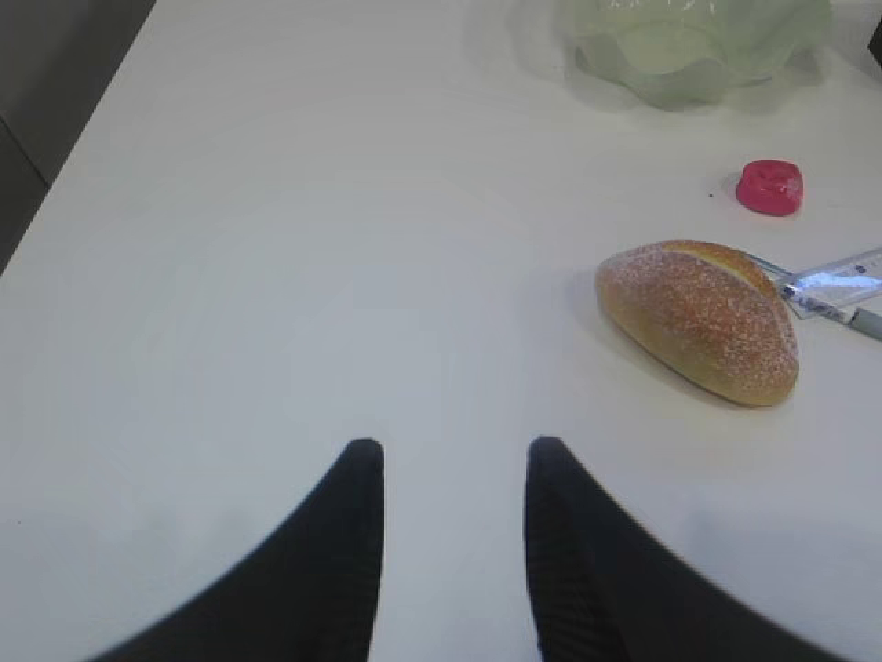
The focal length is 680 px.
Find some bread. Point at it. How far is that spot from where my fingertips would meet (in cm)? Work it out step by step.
Where the fingertips would meet: at (454, 487), depth ≈ 12.0 cm
Bread: at (706, 311), depth ≈ 34.2 cm
Ahead = object depth − fingertip depth = 34.2 − 12.0 = 22.2 cm
Right of the fingertips ≈ 13.0 cm
Down from the fingertips ≈ -3.0 cm
Total distance = √(ahead² + right² + down²) = √(22.2² + 13.0² + (-3.0)²) = 25.9 cm
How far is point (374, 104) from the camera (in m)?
0.55
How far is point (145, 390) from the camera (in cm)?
39.1
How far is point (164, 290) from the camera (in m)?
0.44
